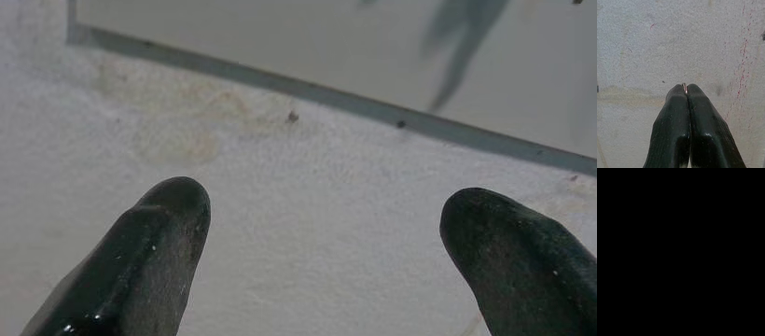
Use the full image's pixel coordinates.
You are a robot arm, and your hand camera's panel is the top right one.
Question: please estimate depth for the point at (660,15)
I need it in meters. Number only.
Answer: 0.160

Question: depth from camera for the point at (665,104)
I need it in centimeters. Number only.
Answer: 7.2

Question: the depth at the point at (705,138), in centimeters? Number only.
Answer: 5.8

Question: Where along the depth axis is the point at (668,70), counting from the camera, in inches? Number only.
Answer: 7.4

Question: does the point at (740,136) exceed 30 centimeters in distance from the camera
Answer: no

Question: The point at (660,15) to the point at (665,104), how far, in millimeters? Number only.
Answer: 126

